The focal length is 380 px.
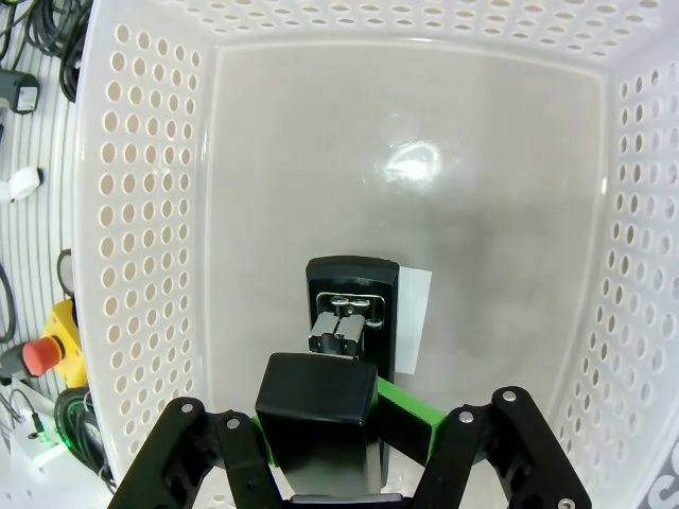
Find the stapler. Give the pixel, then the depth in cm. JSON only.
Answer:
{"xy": [351, 312], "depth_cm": 12.4}

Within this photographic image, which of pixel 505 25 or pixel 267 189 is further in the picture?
pixel 267 189

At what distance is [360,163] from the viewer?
0.160 metres

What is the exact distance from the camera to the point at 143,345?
155 millimetres

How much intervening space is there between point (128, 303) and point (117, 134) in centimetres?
6.9

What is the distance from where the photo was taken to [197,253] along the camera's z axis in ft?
0.604

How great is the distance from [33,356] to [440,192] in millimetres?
422

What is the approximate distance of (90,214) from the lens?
12.0cm

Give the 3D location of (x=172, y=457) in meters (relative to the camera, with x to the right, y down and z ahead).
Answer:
(-0.045, 0.052, 0.087)

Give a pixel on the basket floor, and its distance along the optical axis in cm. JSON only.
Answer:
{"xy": [423, 211], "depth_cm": 15.8}

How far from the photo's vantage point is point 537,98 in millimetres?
136

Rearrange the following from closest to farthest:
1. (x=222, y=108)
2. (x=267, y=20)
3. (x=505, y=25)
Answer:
(x=505, y=25) < (x=267, y=20) < (x=222, y=108)

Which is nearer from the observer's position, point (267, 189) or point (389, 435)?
point (389, 435)

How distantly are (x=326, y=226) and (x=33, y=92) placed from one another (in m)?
0.480

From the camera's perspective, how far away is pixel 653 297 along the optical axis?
103 mm

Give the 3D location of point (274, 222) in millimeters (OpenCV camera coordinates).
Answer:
(-30, -18, 175)

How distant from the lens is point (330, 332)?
115 millimetres

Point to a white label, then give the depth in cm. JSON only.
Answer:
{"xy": [415, 334], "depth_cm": 16.9}

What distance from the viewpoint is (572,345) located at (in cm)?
15.2

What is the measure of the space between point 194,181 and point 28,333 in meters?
0.515
